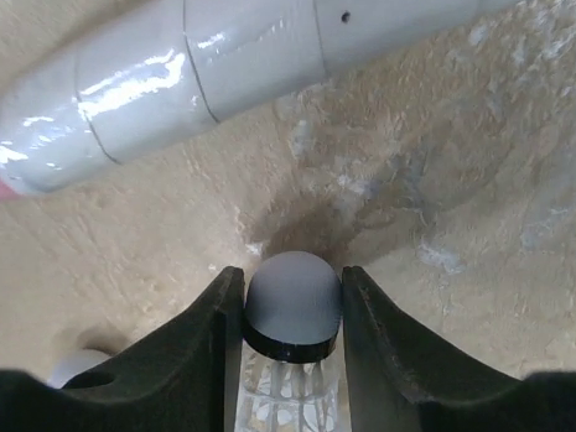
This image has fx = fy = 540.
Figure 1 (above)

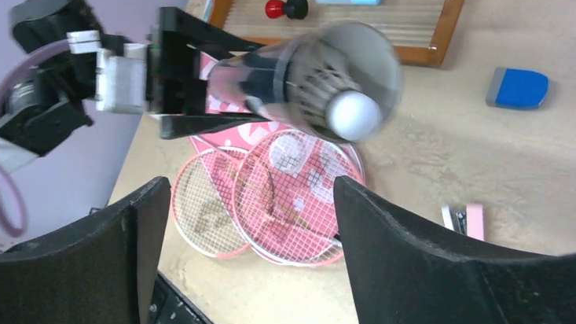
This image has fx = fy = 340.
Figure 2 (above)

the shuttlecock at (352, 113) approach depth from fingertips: 42 mm.
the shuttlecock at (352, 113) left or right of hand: Right.
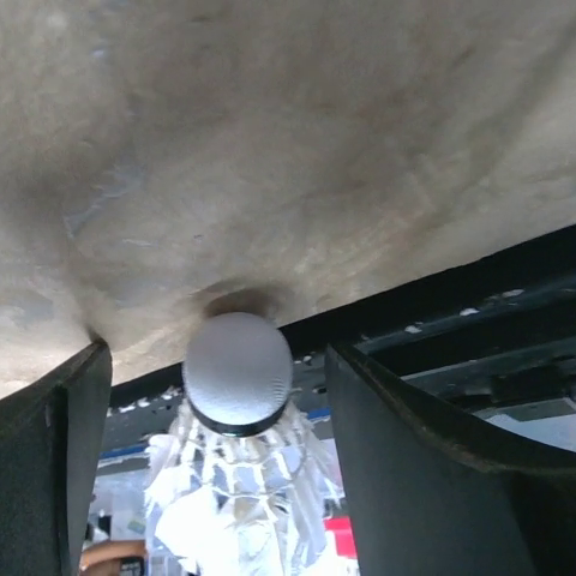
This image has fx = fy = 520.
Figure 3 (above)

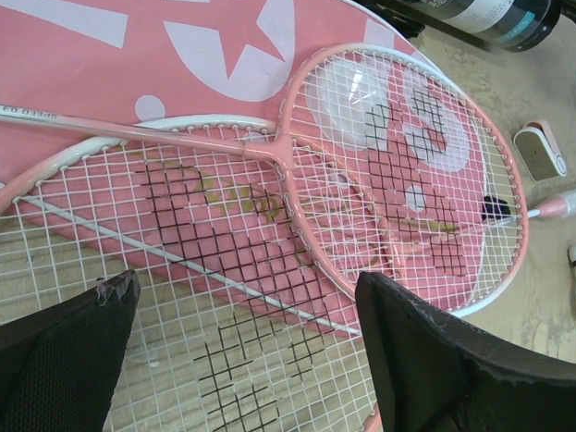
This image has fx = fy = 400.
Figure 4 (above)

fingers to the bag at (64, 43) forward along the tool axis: 103 mm.
